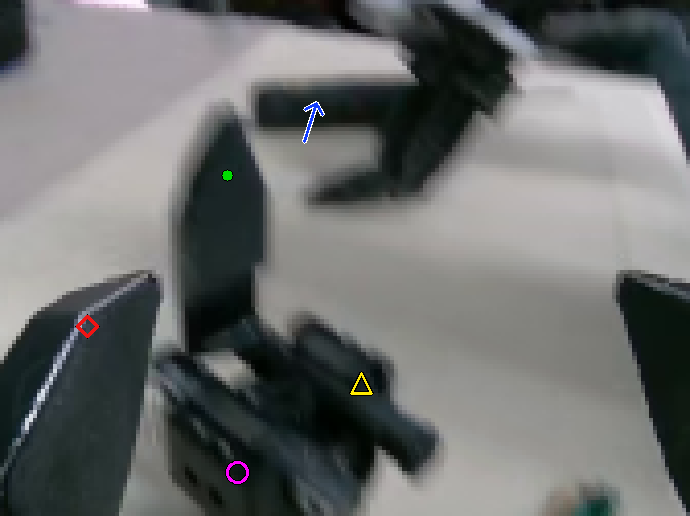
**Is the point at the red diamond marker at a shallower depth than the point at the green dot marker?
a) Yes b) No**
a

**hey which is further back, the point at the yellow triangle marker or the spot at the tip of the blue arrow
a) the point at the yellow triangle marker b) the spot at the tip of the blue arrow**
b

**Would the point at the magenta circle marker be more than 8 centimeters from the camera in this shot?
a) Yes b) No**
a

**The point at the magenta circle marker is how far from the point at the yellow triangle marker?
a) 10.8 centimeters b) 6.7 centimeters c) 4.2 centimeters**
c

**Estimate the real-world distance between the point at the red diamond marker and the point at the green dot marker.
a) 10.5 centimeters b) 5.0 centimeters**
a

